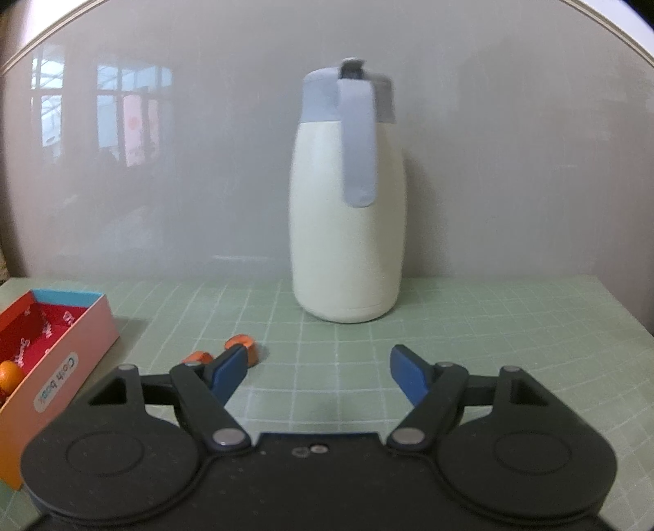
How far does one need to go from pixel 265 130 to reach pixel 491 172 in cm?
32.0

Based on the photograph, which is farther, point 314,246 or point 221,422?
point 314,246

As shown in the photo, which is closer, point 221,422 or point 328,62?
point 221,422

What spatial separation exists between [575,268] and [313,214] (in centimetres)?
50.0

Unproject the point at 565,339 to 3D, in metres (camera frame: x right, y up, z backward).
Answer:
(0.296, -0.073, -0.273)

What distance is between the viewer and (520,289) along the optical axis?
38.2 centimetres

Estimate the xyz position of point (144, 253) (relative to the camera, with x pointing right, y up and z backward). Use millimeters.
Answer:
(-293, 42, -448)

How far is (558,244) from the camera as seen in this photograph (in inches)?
15.88

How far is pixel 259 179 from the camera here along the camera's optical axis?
39.5cm

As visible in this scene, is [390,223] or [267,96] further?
[267,96]

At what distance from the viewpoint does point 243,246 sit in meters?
0.434

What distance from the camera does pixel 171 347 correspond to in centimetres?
29.0

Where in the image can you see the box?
[61, 351]

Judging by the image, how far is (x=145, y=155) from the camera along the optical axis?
0.381m

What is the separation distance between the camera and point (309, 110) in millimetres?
261

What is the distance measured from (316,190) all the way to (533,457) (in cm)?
26.8

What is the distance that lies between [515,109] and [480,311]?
0.299m

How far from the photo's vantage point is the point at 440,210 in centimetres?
39.8
